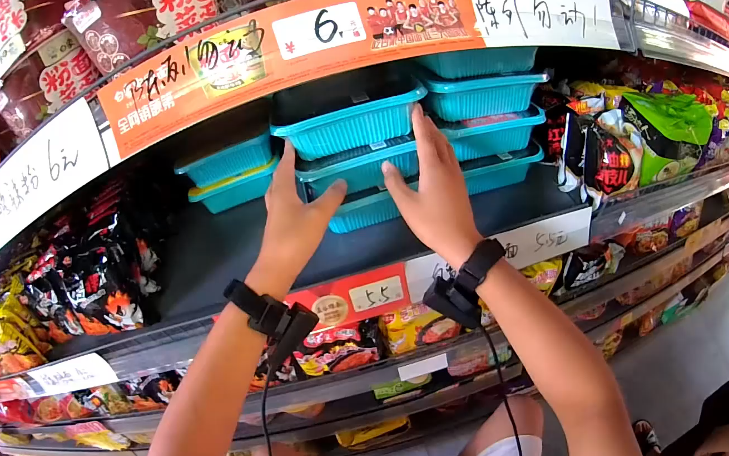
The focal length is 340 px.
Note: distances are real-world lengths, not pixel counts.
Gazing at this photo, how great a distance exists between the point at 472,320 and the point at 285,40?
1.078 feet

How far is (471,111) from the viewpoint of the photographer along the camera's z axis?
1.364 ft

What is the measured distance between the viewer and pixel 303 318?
13.40 inches

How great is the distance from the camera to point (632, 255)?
60.5 cm

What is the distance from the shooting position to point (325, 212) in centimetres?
34.3

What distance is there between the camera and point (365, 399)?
0.746 meters

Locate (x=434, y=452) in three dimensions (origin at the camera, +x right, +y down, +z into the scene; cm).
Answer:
(25.7, 75.0, 96.5)

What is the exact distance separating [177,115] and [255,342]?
8.34 inches

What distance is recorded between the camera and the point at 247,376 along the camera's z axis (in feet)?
0.958

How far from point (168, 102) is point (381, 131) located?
247 mm

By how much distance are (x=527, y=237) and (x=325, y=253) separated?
0.282 metres

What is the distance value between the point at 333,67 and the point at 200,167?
0.389 meters

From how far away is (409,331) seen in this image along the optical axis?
54.4 cm

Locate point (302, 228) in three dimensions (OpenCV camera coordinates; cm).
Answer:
(-6.0, 0.0, 32.8)

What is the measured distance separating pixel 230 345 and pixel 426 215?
0.230 meters

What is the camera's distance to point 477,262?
0.337 m

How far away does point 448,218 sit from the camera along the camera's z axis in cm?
34.6

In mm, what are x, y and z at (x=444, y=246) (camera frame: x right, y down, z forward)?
(84, 18, 351)
